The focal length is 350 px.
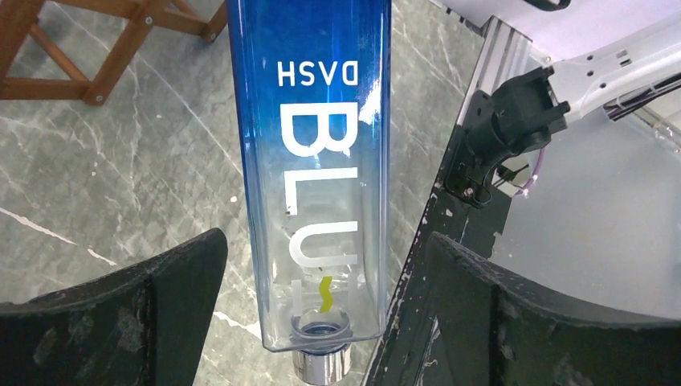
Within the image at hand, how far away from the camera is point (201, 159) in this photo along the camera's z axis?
0.402 metres

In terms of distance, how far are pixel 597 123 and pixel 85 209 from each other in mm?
819

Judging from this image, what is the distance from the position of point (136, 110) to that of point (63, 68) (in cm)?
8.1

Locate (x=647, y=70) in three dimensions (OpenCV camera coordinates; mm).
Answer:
(312, -126, 348)

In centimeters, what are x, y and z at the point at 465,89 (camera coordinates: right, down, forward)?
(20.8, -17.4, 57.0)

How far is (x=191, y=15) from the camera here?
1.335 feet

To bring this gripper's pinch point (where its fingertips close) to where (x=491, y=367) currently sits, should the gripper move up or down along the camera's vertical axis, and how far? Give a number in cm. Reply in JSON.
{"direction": "down", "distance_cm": 2.5}

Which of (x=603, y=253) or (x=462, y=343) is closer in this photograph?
(x=462, y=343)

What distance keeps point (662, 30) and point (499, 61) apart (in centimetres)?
28.8

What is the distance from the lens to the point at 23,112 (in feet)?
1.182

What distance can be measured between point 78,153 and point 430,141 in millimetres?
441

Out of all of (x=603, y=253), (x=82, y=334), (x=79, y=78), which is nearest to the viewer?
(x=82, y=334)

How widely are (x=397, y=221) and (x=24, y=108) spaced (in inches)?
17.26

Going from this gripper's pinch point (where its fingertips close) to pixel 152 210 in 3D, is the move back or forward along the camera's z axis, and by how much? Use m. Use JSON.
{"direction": "forward", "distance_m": 0.221}

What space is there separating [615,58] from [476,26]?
0.327 meters

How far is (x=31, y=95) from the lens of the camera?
32.1cm

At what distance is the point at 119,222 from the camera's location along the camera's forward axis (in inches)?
14.05

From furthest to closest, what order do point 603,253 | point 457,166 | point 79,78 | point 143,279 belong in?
1. point 603,253
2. point 457,166
3. point 79,78
4. point 143,279

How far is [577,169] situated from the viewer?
1.944 feet

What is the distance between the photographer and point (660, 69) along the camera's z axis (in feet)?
1.130

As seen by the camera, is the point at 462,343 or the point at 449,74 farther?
the point at 449,74

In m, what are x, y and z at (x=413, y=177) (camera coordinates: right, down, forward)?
(0.103, -0.025, 0.485)

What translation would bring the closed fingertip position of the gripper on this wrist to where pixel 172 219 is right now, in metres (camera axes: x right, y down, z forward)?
(-0.175, 0.009, 0.224)

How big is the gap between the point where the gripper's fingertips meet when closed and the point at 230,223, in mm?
269

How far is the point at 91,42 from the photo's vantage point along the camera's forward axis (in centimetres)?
40.4

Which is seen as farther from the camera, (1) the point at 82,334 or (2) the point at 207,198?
(2) the point at 207,198

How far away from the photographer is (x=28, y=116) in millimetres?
360
